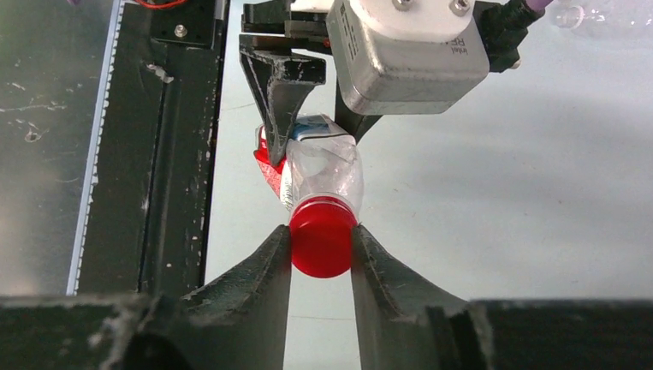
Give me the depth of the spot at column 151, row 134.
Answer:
Its depth is about 41.2 centimetres.
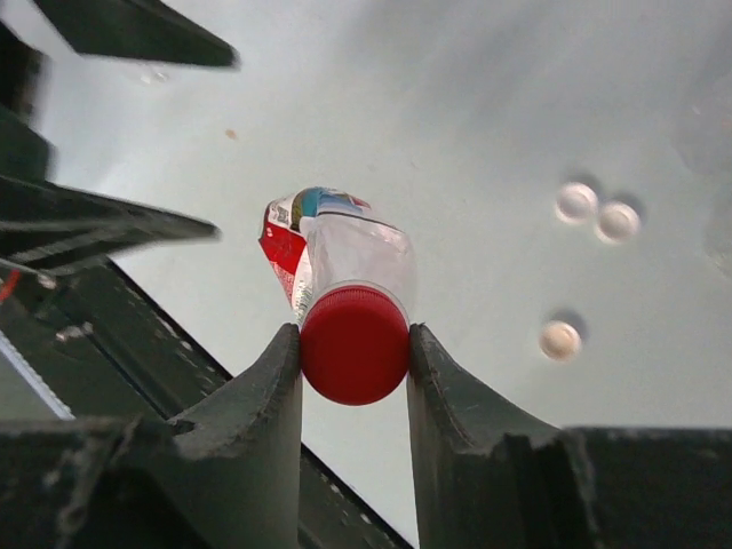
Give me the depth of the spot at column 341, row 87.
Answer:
Its depth is about 46.0 centimetres.
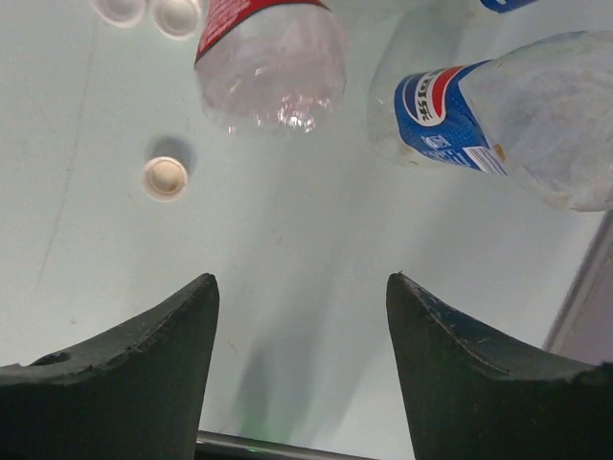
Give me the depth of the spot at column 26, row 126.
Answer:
Its depth is about 26.2 centimetres.
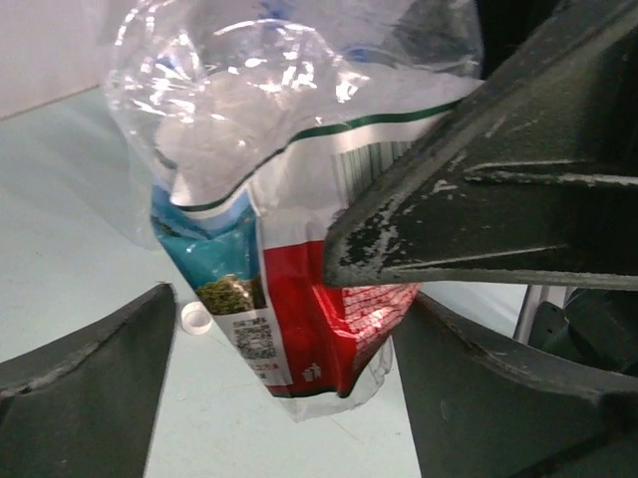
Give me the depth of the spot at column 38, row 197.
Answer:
Its depth is about 47.5 centimetres.
